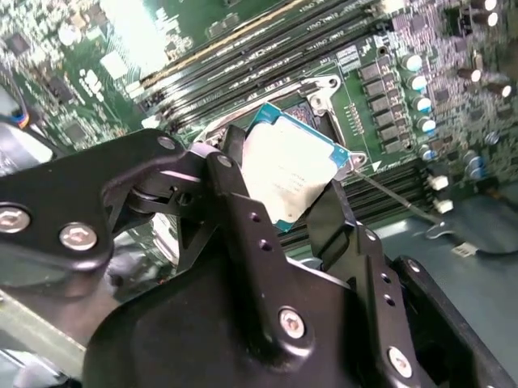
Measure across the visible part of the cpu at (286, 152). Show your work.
Actual size ≈ 4.6 cm
Opposite edges: (255, 116), (322, 192)
Apparent size = sqrt((322 - 255)^2 + (192 - 116)^2) = 101 px
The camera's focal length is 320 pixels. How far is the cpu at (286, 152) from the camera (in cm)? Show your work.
Depth = focal length * actual size / apparent size = 320 * 4.6 / 101 = 14.6 cm
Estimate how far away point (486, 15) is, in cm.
16.3
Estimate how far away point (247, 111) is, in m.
0.20
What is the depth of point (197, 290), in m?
0.07
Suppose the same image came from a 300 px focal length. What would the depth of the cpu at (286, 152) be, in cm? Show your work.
Depth = focal length * actual size / apparent size = 300 * 4.6 / 101 = 13.7 cm
